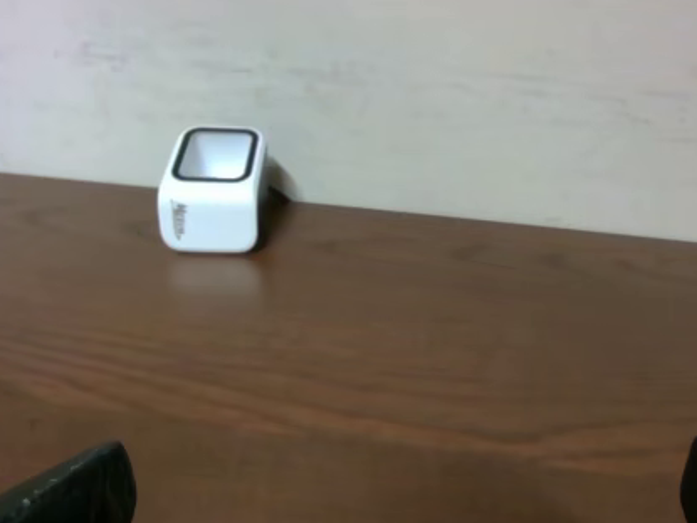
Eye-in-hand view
farther one between the white scanner and the brown desk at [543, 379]	the white scanner
the white scanner est. width	3.5 in
